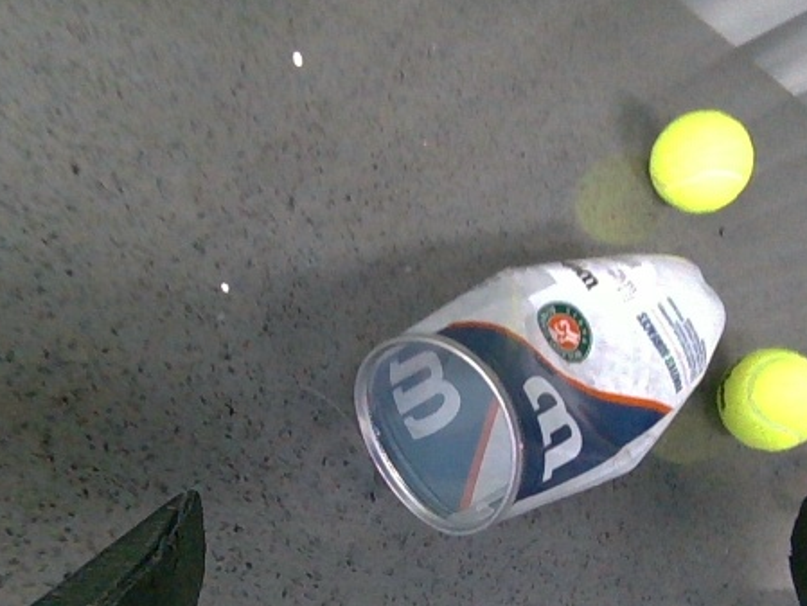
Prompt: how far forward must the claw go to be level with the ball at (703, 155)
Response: 393 mm

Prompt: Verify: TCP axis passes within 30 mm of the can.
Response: No

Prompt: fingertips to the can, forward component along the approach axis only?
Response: 136 mm

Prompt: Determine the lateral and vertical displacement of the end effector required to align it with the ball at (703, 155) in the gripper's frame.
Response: Right by 172 mm, down by 39 mm

